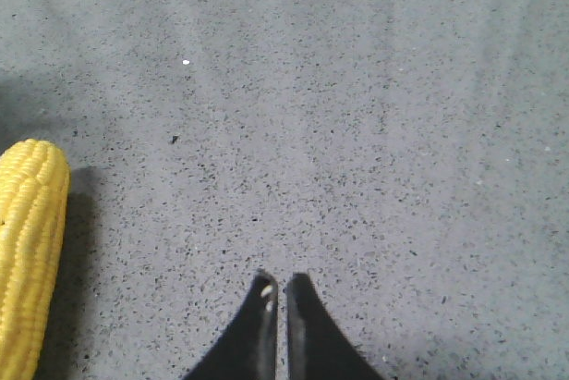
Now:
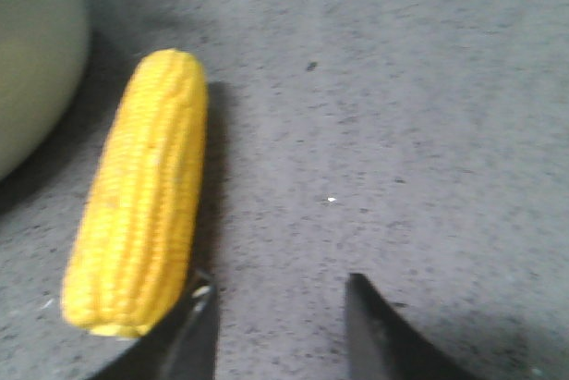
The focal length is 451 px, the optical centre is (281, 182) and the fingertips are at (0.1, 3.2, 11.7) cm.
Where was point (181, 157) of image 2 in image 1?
[33, 230]
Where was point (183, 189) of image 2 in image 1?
[35, 259]
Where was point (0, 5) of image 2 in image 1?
out of view
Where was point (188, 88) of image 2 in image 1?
[44, 169]
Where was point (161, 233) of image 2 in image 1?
[7, 302]
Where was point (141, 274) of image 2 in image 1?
out of view
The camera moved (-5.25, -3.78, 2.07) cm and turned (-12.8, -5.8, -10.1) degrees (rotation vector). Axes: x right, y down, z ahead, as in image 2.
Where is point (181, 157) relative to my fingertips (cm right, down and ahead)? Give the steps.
Match in image 1: (33, 230)
Lens distortion: small
Corrected for the turn = (33, 230) rotated by (12.8, 5.8, 10.1) degrees = (91, 91)
Shift in x = 91 - 181 = -90 px
Pixels from centre = 91 - 281 = -190 px
Depth = (focal length × move right - pixels from centre × move ahead) / shift = (451 × (-5.25) - (-190) × 2.07) / (-90) = (-2367.75 - (-393.3)) / (-90) = -1974.45 / (-90) = 21.9 cm
Right of the camera = (x - centre x) × depth / focal length = (181 - 281) × 21.9 / 451 = -4.9 cm
Down from the camera = (y - centre y) × depth / focal length = (157 - 182) × 21.9 / 451 = -1.2 cm
Offset = (right, down, depth) - fingertips = (-4.9, -1.2, 21.9) - (0.1, 3.2, 11.7) = (-5.0, -4.4, 10.2) cm
Is that point where the fingertips would close? no
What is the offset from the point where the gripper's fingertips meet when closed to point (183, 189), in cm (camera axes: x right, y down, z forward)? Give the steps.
Match in image 1: (35, 259)
Lens distortion: small
Corrected for the turn = (35, 259) rotated by (12.8, 5.8, 10.1) degrees = (91, 119)
Shift in x = 91 - 183 = -92 px
Pixels from centre = 91 - 281 = -190 px
Depth = (focal length × move right - pixels from centre × move ahead) / shift = (451 × (-5.25) - (-190) × 2.07) / (-92) = (-2367.75 - (-393.3)) / (-92) = -1974.45 / (-92) = 21.5 cm
Right of the camera = (x - centre x) × depth / focal length = (183 - 281) × 21.5 / 451 = -4.7 cm
Down from the camera = (y - centre y) × depth / focal length = (189 - 182) × 21.5 / 451 = 0.3 cm
Offset = (right, down, depth) - fingertips = (-4.7, 0.3, 21.5) - (0.1, 3.2, 11.7) = (-4.8, -2.9, 9.8) cm
Is that point where the fingertips would close? no
